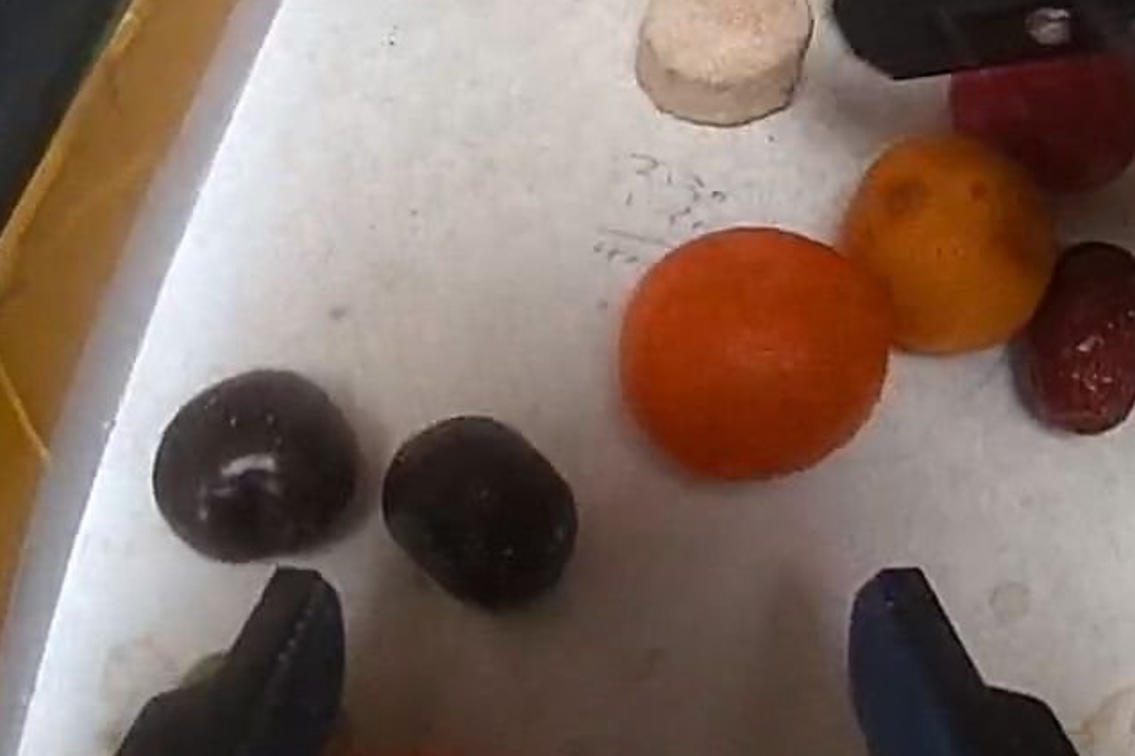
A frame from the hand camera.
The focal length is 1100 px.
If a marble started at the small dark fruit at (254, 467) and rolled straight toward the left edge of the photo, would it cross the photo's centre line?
No

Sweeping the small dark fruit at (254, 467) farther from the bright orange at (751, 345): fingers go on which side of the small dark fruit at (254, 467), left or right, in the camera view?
Right

